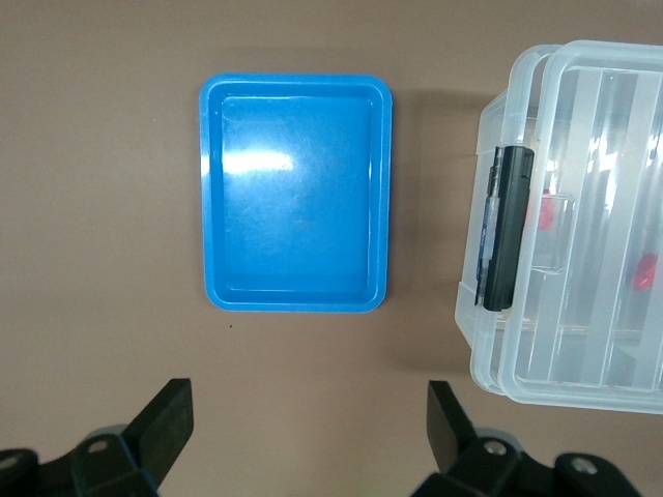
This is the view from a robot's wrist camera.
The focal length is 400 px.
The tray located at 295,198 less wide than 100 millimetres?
No
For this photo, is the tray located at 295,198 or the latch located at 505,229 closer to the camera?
The latch
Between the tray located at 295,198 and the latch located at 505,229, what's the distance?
296 millimetres
